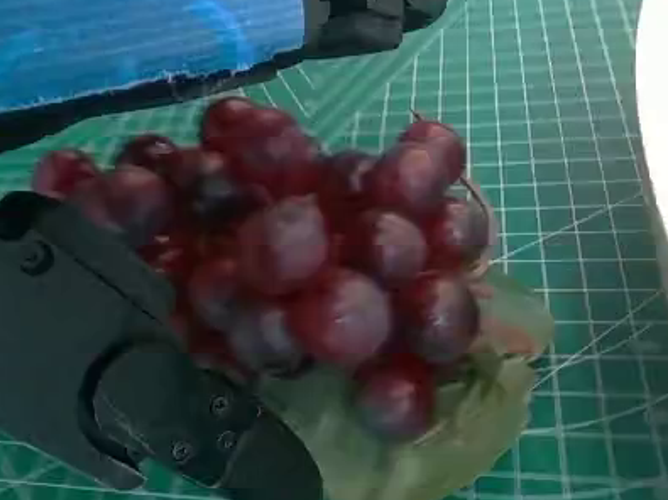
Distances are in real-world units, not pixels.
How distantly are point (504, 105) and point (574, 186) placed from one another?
4.6 centimetres

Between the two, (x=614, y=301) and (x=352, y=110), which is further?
(x=352, y=110)

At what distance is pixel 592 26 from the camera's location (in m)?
0.255

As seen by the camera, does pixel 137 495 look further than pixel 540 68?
No

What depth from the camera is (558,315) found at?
0.171 m

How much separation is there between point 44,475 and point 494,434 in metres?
0.109

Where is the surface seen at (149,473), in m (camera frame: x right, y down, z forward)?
(-0.044, 0.053, 0.162)

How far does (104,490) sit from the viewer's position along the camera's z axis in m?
0.161

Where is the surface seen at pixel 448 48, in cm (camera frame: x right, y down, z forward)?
(4.6, -8.1, 26.2)

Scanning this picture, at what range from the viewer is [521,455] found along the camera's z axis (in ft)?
0.488

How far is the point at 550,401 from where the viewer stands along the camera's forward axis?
6.13 inches

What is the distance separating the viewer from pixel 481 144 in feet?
0.721

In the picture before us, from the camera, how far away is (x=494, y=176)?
0.685 ft

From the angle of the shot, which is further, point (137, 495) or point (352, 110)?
point (352, 110)

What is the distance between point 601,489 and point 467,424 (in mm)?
32

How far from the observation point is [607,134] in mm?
213

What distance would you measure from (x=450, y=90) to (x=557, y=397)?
0.128 metres
